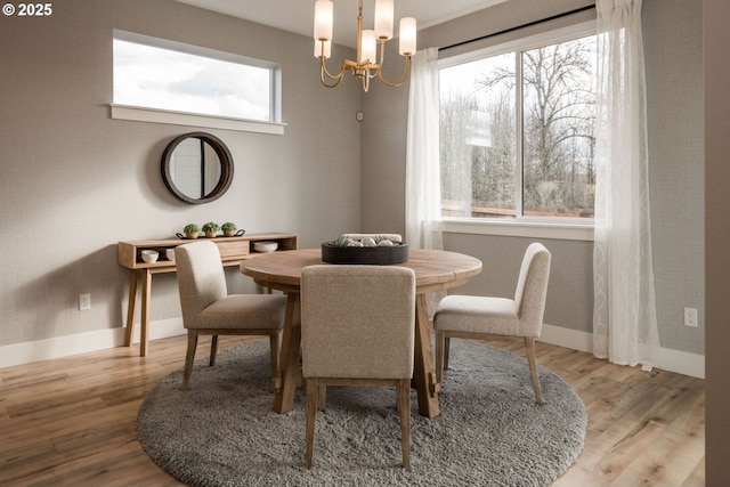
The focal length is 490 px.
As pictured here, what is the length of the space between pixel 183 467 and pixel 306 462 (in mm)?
472

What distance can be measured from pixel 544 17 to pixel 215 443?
3470mm

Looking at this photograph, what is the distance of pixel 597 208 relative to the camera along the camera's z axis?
327 cm

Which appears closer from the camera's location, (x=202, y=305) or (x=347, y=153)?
(x=202, y=305)

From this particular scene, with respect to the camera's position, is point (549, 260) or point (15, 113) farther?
point (15, 113)

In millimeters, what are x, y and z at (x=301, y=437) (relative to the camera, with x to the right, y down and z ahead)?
(-274, 841, 2141)

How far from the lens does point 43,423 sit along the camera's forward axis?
2.33m

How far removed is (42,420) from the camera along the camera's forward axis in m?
2.37

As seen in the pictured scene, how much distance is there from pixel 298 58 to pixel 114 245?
2.28 meters

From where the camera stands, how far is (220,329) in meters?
2.61

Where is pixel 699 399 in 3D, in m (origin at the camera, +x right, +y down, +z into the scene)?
(1.76, 0.82, 2.59)

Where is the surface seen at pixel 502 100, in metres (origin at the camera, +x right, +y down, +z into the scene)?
(1.12, -1.17, 4.04)

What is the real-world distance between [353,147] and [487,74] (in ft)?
4.96

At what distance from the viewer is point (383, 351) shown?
6.27ft

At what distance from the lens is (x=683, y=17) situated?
115 inches

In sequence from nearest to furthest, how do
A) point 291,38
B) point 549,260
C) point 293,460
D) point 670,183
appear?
point 293,460
point 549,260
point 670,183
point 291,38

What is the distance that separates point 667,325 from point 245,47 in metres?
3.78

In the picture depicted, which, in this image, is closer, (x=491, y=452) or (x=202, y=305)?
(x=491, y=452)

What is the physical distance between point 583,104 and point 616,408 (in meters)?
2.13

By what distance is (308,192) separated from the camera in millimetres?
4660

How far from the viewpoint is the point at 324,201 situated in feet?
15.7

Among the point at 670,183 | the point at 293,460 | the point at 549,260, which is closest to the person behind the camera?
the point at 293,460

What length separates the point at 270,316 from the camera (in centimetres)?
259
